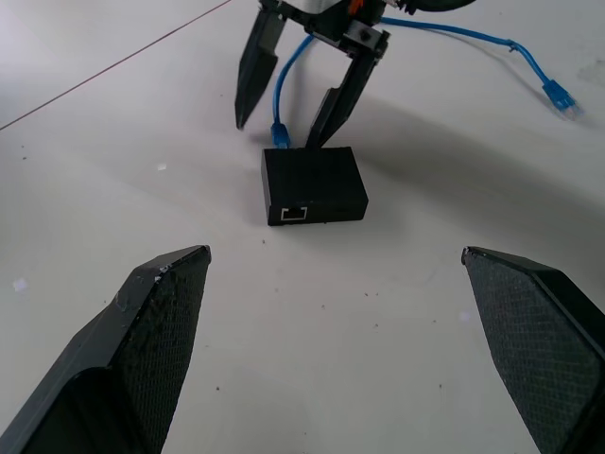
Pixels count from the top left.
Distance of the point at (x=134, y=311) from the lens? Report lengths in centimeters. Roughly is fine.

Roughly 6 cm.

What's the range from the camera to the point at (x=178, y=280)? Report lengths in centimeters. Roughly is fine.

Roughly 8 cm.

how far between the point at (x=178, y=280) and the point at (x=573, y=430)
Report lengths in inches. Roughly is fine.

Roughly 3 in.

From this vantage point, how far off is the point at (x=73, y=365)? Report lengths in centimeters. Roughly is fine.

Roughly 6 cm.

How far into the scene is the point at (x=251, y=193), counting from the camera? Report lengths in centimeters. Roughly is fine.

Roughly 21 cm.

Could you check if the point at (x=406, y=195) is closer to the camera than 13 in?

Yes.

